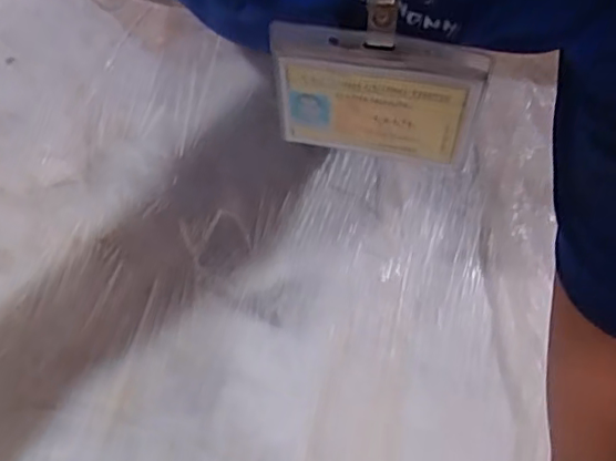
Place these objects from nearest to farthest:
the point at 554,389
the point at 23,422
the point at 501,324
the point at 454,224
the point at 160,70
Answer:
the point at 554,389 → the point at 23,422 → the point at 501,324 → the point at 454,224 → the point at 160,70

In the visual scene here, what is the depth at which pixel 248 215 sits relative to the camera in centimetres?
53.7

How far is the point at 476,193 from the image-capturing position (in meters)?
0.569

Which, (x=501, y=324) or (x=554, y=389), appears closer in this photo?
(x=554, y=389)

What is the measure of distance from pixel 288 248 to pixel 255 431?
0.149 m

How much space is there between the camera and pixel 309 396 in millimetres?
465

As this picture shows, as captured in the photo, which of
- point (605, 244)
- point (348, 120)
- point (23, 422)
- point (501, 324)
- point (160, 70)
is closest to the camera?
point (605, 244)

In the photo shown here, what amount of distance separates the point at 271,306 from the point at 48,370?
167 mm

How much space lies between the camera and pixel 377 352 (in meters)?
0.485

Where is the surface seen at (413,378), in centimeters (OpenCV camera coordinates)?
(7.8, 10.9, 47.5)

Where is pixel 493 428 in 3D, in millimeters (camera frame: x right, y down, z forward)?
(131, 140, 456)

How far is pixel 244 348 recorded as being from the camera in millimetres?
481

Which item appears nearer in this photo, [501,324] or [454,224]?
[501,324]

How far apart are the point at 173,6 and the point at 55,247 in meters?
0.302

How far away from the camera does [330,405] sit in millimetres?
463

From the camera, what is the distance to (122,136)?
0.578 metres

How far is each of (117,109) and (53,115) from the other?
0.057 meters

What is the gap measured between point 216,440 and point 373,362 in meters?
0.126

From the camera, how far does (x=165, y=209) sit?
536 millimetres

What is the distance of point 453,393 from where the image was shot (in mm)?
468

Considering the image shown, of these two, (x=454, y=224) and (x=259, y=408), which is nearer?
(x=259, y=408)

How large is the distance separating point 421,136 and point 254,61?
1.159ft

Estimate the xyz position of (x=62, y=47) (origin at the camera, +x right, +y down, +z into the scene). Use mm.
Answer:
(-244, -182, 640)
